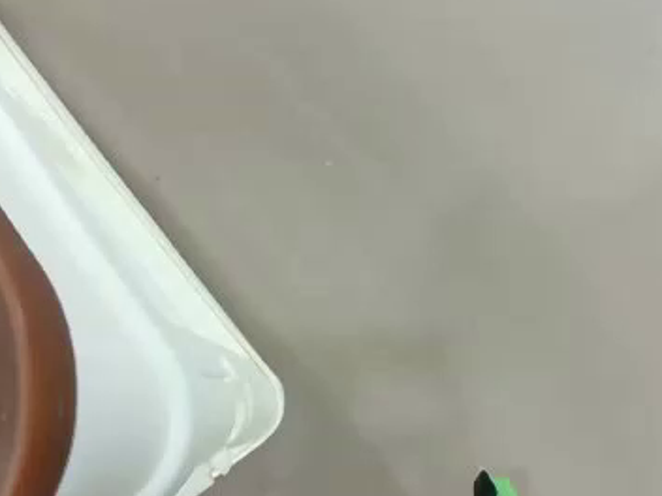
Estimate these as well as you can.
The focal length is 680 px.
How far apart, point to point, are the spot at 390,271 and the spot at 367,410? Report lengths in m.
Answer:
0.051 m.
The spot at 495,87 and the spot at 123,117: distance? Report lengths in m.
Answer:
0.151 m.
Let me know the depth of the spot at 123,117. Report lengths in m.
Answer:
0.267 m.
